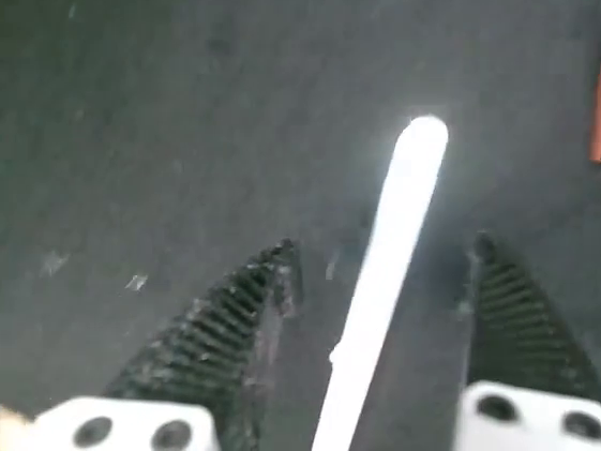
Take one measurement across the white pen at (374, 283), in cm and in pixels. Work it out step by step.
True size: about 1.5 cm
Edges: (358, 278), (399, 291)
Size in the image = sqrt((399 - 358)^2 + (291 - 278)^2) = 43 px
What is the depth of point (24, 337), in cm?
16.8
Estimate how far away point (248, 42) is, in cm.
12.8
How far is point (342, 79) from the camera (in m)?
0.133
